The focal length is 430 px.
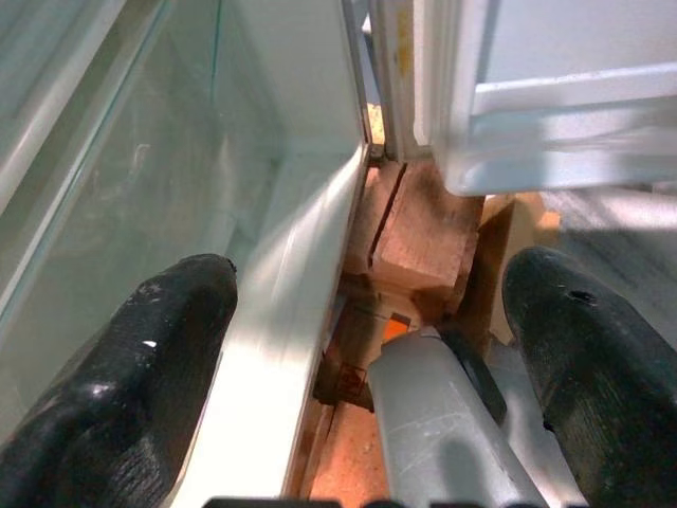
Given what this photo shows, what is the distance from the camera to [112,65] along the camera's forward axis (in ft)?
0.745

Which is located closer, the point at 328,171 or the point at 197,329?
the point at 197,329

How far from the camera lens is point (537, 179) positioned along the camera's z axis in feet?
1.225

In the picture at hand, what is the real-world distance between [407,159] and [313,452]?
1.118 ft

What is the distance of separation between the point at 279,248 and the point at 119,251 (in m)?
0.171

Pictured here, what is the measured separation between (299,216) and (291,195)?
0.087 ft

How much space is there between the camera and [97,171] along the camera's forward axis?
23.2 cm

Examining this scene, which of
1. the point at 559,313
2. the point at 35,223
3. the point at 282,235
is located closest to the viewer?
the point at 559,313

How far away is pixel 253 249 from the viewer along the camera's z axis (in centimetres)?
42.1

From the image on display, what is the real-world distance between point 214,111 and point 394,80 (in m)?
0.149

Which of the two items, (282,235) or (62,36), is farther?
(282,235)

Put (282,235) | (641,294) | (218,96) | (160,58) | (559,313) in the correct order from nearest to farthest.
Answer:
(559,313) < (160,58) < (218,96) < (282,235) < (641,294)

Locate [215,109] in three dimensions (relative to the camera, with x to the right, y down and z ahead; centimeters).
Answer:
(-10.2, -11.5, 34.1)

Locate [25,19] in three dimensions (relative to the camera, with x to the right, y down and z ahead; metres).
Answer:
(-0.164, -0.121, 0.220)

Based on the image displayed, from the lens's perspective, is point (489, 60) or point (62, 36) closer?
point (62, 36)

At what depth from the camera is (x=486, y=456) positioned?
0.685 feet

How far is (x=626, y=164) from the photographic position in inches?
14.47

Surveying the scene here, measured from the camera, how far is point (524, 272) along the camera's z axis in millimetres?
92

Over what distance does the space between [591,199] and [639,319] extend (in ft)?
2.297

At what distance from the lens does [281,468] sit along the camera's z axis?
13.56 inches

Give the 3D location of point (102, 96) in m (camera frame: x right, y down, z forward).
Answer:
(-0.127, -0.083, 0.223)

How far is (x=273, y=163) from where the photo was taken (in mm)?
451

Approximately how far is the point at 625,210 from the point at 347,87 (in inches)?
20.47
